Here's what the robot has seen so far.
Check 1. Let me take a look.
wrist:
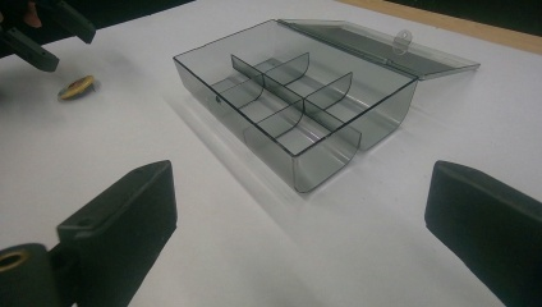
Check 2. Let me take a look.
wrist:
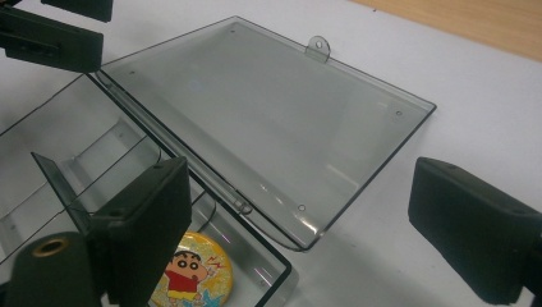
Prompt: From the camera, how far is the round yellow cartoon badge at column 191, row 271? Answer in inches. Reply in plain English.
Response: From the lens, the round yellow cartoon badge at column 191, row 271 is about 5.0 in away.

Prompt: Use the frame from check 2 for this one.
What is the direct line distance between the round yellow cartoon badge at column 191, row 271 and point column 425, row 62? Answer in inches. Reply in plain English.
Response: As the crow flies, the round yellow cartoon badge at column 191, row 271 to point column 425, row 62 is 7.6 in.

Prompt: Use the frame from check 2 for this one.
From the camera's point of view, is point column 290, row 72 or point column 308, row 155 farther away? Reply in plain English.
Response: Of the pair point column 308, row 155 and point column 290, row 72, the one farther out is point column 290, row 72.

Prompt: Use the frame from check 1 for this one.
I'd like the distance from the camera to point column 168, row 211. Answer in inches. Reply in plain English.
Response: Relative to the camera, point column 168, row 211 sits at a depth of 3.3 in.

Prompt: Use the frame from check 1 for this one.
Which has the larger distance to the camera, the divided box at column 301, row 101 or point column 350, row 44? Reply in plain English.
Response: As for the divided box at column 301, row 101 and point column 350, row 44, the farther away is point column 350, row 44.

